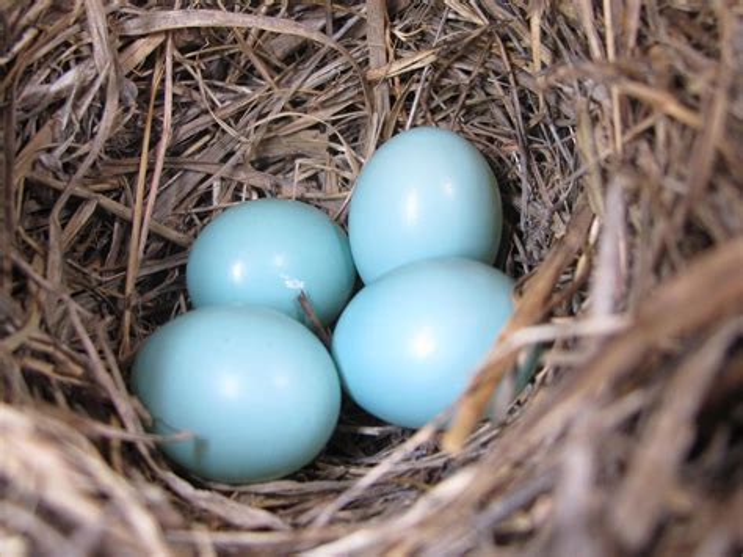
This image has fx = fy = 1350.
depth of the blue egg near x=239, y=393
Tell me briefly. Roughly 13.0 cm from the viewpoint.
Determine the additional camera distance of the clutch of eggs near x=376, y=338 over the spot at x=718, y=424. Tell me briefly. Just about 3.2 cm.
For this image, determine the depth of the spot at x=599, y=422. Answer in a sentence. It's roughly 10.2 cm from the lens.
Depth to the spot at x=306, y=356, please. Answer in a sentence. I'd estimate 13.5 cm.
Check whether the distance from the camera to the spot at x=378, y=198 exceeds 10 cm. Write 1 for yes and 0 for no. 1
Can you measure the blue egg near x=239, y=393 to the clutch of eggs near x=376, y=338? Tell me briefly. Close to 1.5 cm.
